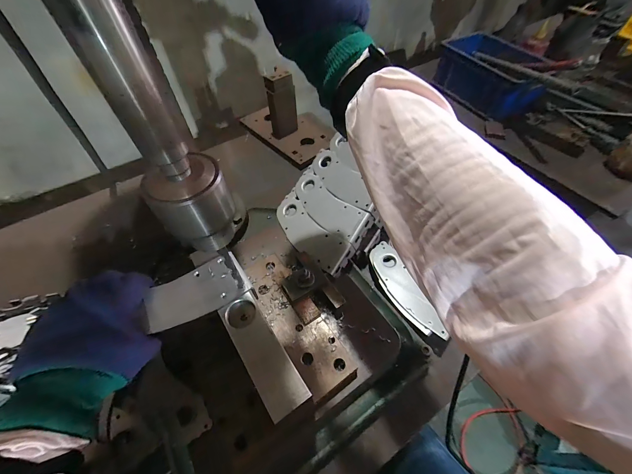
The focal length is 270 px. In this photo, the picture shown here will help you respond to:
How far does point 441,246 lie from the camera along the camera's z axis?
7.50 inches

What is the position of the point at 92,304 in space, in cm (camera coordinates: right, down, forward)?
(-21.3, 6.4, 25.9)

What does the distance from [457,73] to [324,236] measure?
0.790 metres

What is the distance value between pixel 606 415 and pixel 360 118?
21.9 cm

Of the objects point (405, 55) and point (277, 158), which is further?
point (405, 55)

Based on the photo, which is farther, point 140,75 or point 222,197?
point 222,197

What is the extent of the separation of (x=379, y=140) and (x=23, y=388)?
1.144 feet

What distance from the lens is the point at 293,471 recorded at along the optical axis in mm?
364

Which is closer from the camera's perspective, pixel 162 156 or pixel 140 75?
pixel 140 75

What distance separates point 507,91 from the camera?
0.744 m

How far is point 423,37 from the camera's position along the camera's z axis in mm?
1376

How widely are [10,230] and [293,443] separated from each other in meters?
0.714

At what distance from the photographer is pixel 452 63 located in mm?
875

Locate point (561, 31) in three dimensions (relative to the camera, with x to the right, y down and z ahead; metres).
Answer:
(0.771, -0.646, 0.855)

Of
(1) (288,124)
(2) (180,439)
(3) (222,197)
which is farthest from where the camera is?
(1) (288,124)

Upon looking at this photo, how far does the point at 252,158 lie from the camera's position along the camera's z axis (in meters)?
0.735

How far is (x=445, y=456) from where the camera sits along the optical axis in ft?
1.603

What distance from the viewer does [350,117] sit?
21.7 centimetres

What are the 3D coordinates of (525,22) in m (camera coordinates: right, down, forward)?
(0.692, -0.705, 0.897)

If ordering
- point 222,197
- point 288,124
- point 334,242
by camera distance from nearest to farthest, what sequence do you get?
point 222,197, point 334,242, point 288,124

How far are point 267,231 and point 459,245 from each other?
15.01 inches

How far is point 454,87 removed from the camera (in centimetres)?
90.4

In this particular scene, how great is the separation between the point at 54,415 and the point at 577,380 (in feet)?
1.157
